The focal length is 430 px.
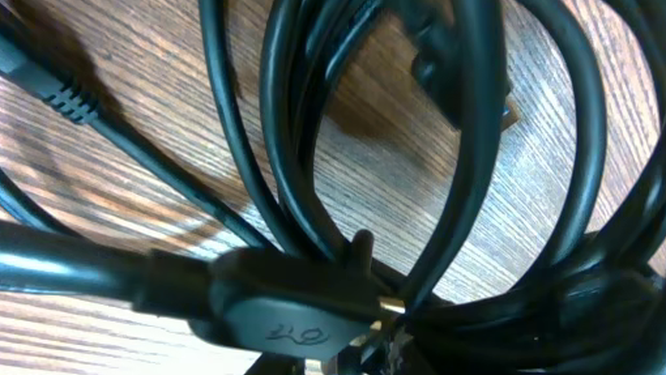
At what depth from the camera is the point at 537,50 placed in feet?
0.453

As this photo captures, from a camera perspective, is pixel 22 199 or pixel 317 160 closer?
pixel 22 199

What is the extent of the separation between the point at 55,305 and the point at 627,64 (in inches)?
8.77

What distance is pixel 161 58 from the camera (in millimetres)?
107

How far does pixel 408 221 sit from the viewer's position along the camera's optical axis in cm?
17.3

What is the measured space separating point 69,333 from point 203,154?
92 mm

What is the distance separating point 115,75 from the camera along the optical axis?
10.7 centimetres

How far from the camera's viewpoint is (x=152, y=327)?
168 mm

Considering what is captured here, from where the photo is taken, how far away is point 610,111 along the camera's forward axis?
0.168 m

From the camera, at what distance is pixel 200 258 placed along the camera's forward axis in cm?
15.4

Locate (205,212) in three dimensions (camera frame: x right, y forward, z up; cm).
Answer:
(-4.2, 14.0, -0.8)

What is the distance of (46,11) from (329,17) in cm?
6.2

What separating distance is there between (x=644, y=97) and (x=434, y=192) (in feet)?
0.314

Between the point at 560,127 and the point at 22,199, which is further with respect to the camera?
the point at 560,127

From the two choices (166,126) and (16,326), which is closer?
(166,126)

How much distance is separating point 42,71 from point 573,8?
0.148 metres

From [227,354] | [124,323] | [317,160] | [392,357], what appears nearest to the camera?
[392,357]

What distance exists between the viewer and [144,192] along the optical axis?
0.424 ft

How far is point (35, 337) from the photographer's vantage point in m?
0.154

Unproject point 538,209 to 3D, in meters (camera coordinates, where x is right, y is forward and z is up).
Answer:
(0.097, 0.196, -0.011)

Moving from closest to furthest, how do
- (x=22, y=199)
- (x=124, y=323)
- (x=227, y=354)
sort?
1. (x=22, y=199)
2. (x=124, y=323)
3. (x=227, y=354)

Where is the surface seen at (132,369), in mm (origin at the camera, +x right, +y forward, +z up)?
(-86, 182, -79)
